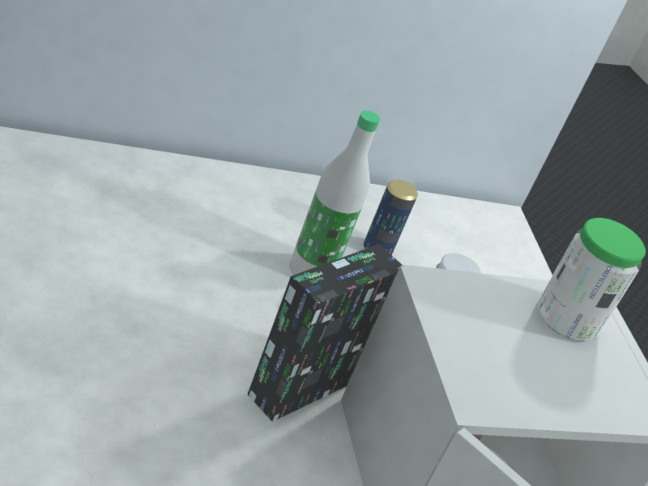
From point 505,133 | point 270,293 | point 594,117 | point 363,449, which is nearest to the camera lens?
point 363,449

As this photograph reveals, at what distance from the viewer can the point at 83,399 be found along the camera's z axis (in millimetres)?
1387

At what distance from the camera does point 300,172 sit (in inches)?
77.14

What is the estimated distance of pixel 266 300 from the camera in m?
1.645

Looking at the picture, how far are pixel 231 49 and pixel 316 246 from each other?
37.2 centimetres

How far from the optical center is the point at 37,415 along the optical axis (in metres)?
1.346

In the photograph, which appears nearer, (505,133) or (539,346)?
(539,346)

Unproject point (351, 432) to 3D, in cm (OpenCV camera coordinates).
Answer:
(3.7, 26.1, 147.5)

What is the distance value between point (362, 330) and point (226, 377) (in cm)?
20.3

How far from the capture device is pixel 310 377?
144.4cm

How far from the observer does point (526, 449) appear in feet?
5.053

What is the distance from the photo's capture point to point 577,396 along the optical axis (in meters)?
1.278

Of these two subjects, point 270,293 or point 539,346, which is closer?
point 539,346

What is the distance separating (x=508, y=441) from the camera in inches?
60.70

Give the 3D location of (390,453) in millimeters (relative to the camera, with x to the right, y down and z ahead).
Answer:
(83, 263, 1343)

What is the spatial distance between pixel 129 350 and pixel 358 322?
1.048 feet

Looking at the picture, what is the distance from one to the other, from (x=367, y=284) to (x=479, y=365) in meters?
0.194
